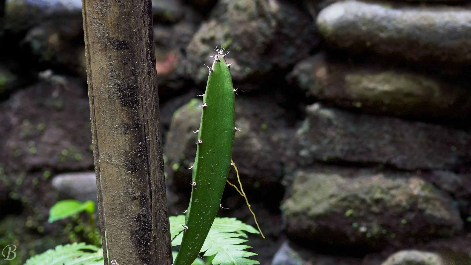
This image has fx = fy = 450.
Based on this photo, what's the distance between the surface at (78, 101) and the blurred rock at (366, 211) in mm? 549 millimeters
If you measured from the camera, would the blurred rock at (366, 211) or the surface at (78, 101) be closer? The blurred rock at (366, 211)
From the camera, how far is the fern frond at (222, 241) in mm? 436 millimeters
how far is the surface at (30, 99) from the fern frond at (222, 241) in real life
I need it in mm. 571 millimeters
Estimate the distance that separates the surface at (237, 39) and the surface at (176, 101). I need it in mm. 171 millimeters
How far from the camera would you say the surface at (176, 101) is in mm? 815 millimeters
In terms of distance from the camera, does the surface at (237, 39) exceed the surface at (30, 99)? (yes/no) No
